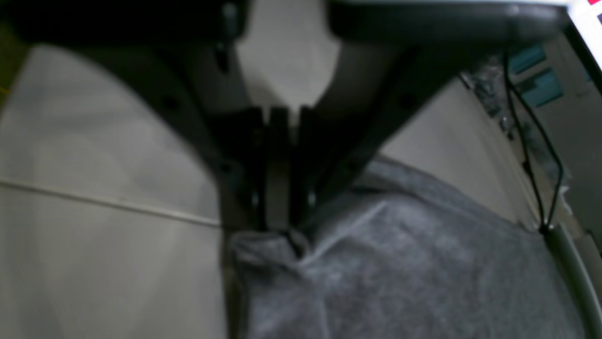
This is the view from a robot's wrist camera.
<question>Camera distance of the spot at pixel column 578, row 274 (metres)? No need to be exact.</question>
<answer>0.48 metres</answer>
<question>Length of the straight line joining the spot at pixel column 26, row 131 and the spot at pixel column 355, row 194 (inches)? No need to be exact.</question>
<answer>5 inches</answer>
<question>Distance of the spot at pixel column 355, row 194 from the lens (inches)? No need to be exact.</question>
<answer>6 inches</answer>
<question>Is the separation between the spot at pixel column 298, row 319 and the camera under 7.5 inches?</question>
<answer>yes</answer>
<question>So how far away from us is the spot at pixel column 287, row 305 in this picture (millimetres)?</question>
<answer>101 millimetres</answer>
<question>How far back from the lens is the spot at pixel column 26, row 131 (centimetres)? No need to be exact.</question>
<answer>8 centimetres</answer>
